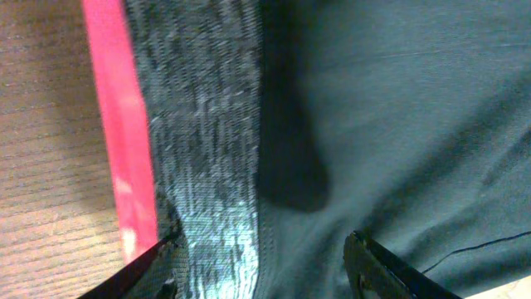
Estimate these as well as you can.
Input: To point the jaws dead-on at the dark fabric located at (397,82), how much should they move horizontally and vertically in the tool frame? Round it.
Output: 5 cm to the right, then 5 cm up.
Input: How far away along the pointing direction is the dark fabric located at (397,82) from the gripper fingertips? Round it.
Output: 4 cm.
